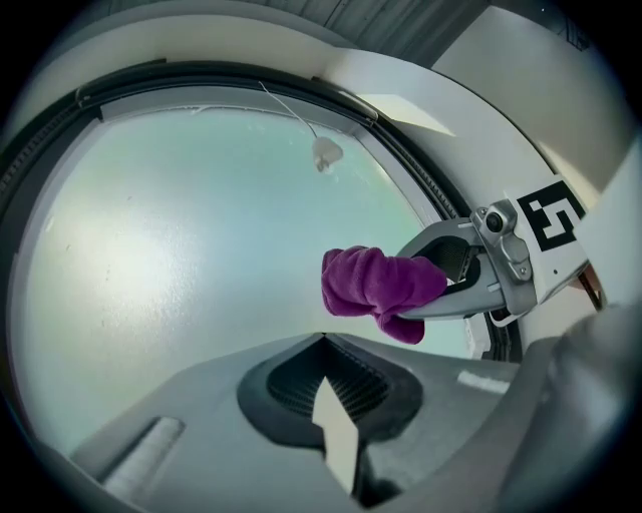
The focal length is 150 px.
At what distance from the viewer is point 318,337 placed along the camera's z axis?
0.324 feet

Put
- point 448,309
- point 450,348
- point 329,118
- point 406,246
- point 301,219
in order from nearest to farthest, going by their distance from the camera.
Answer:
point 448,309, point 406,246, point 301,219, point 450,348, point 329,118

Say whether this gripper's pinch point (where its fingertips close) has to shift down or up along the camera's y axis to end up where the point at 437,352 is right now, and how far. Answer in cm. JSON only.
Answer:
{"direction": "down", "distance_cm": 12.1}

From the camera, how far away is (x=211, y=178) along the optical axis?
14.9cm

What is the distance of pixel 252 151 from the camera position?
19.8cm

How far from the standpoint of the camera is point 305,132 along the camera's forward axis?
30.4 centimetres

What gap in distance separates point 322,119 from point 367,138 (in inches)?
6.29

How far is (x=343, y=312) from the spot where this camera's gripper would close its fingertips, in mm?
16

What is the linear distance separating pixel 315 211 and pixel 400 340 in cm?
18.2

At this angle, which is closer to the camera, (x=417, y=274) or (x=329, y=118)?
(x=417, y=274)

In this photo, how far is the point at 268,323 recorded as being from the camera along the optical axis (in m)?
0.123

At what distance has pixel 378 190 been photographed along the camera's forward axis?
319 millimetres

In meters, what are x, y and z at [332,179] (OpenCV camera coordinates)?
(0.017, -0.142, 0.255)

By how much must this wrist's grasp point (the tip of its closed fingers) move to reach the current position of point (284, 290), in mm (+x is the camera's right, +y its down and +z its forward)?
(-46, -23, 32)

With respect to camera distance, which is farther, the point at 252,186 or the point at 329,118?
the point at 329,118

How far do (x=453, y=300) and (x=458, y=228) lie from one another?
0.235ft

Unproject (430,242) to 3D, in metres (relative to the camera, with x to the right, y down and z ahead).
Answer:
(0.108, -0.016, 0.134)

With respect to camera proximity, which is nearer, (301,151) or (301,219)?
(301,219)

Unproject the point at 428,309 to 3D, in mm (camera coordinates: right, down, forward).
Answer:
(89, 43, 109)

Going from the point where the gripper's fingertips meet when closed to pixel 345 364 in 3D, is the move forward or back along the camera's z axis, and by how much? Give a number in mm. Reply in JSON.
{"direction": "back", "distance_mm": 31}

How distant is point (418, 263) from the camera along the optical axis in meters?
0.114

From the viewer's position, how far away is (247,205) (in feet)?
0.520

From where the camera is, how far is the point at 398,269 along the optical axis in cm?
11.1

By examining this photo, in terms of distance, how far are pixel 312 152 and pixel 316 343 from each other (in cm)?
32.3

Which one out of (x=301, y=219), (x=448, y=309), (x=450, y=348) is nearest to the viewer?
(x=448, y=309)

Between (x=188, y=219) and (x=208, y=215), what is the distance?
2.1 centimetres

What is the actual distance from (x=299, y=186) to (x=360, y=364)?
220 millimetres
